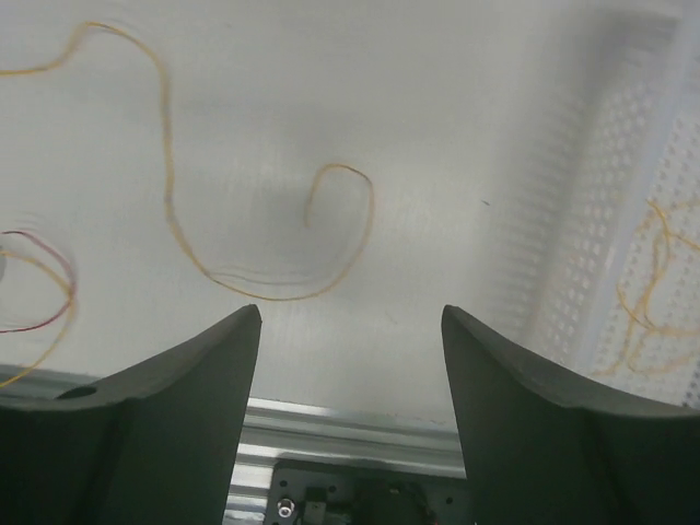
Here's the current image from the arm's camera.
- depth from camera for the spot at (290, 253)
A rough figure will do.
- Roughly 0.32 m.
- What is the distance between the camera and the spot at (41, 365)? A rough figure will do.
- I'd say 0.31 m.
- Need to know the nearer one: the spot at (435, 375) or the spot at (485, 19).
- It's the spot at (485, 19).
- Please report the distance between the lens and the spot at (319, 303). A rough figure will do.
- About 0.33 m from the camera.
- Find the depth of the spot at (91, 92). A rough figure will do.
- Its depth is about 0.28 m.
